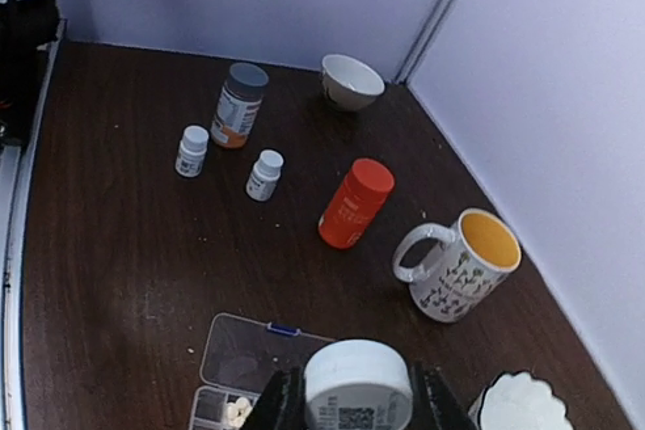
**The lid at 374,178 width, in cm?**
Something like 5.1 cm.

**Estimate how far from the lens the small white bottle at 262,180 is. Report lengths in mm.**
The depth is 515 mm.

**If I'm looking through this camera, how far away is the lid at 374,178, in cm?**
Roughly 48.7 cm from the viewpoint.

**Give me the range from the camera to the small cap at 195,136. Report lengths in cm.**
Around 49.0 cm.

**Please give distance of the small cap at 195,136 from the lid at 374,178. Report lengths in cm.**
It comes to 20.8 cm.

